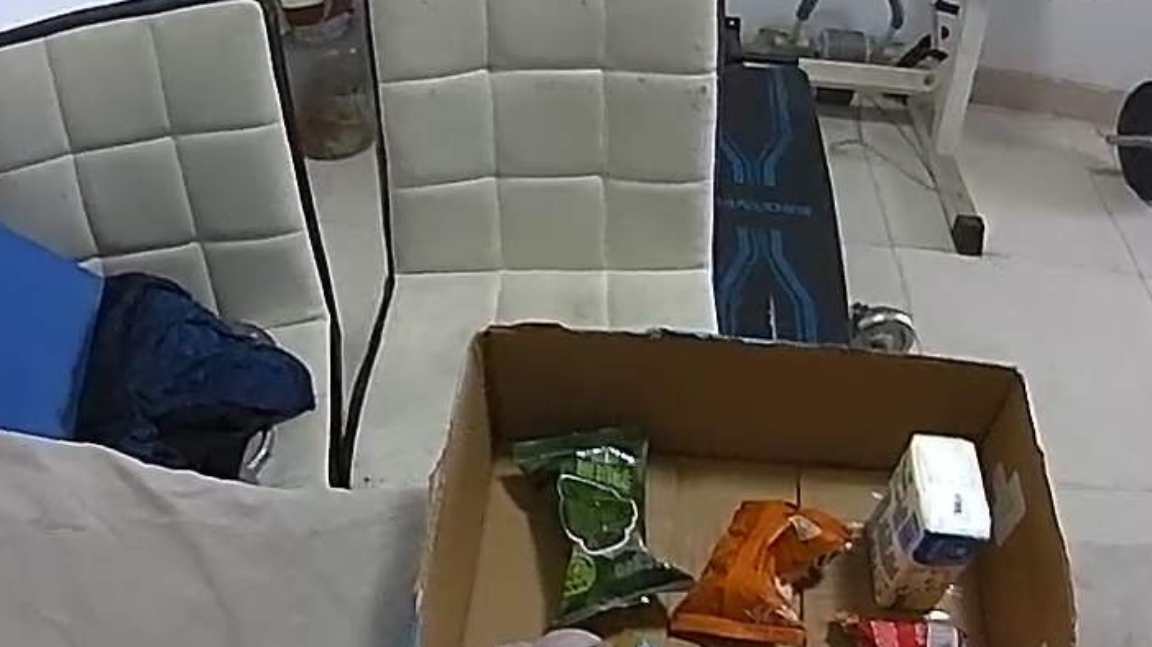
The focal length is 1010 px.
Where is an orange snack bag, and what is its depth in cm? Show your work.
Position in the image: (761, 568)
Opposite edges: (730, 645), (794, 503)
Apparent span = √((794 − 730)² + (645 − 503)²) = 156 px
Physical span ≈ 9.1 cm
Distance from the camera = focal length × physical span / apparent span = 1010 × 9.1 / 156 = 58.9 cm
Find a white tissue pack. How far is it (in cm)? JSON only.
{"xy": [934, 511], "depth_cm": 50.4}
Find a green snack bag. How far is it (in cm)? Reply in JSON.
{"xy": [600, 527], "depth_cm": 57.6}
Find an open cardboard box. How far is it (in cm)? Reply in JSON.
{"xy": [745, 388], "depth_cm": 59.8}
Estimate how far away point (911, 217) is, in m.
1.942
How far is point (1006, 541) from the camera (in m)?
0.545
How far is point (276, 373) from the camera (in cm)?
112.8
